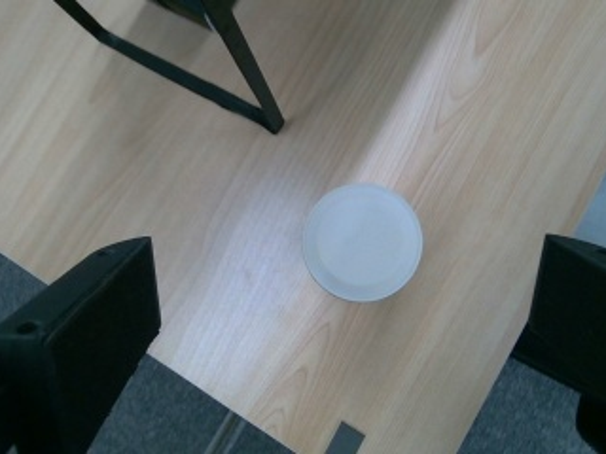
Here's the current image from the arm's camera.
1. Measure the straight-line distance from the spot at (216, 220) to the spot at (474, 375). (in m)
about 0.275 m
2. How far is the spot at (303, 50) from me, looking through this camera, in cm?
about 41.1 cm
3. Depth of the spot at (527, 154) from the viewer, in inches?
about 14.7 in
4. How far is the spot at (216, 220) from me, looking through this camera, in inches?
about 16.0 in
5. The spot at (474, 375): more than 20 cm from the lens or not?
yes
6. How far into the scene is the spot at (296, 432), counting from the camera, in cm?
about 37.0 cm
